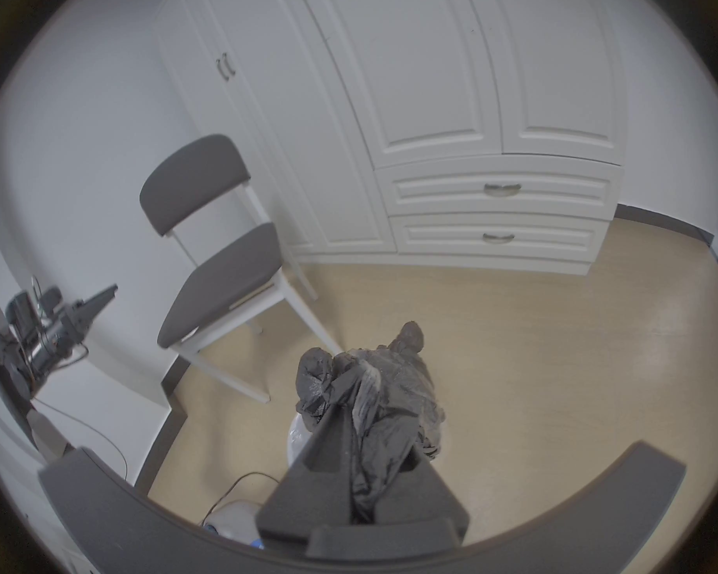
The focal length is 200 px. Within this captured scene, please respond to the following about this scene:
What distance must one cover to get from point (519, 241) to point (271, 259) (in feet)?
2.525

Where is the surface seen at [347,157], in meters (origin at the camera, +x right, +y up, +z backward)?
(-0.039, 0.443, -0.620)

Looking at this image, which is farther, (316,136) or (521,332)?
(316,136)

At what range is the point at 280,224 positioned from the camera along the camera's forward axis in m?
1.020

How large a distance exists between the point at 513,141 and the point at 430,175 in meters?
0.262

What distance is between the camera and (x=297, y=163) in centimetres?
70.0

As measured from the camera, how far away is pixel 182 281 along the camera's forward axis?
903mm

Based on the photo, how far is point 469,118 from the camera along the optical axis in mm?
396

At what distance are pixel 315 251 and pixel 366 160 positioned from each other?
590 millimetres

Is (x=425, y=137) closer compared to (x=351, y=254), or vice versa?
(x=425, y=137)

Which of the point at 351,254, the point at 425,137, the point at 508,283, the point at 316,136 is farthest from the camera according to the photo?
the point at 351,254

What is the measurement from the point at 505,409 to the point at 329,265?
100.0cm

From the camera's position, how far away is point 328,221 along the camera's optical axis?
2.895 feet

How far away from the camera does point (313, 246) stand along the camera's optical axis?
1.065 meters

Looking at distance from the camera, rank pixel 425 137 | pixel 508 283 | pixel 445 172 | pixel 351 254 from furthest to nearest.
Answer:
pixel 351 254 > pixel 508 283 > pixel 445 172 > pixel 425 137

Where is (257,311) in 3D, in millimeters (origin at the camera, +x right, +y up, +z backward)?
(-235, -56, -437)

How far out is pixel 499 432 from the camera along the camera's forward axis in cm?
36.9

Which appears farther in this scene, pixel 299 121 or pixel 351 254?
pixel 351 254

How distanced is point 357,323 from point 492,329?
18.89 inches

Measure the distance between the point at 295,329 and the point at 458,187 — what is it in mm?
826

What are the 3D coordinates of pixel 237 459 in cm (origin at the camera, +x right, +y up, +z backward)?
(-42.1, -59.9, -49.8)

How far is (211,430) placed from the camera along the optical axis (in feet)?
1.963

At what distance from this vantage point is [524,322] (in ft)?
1.764
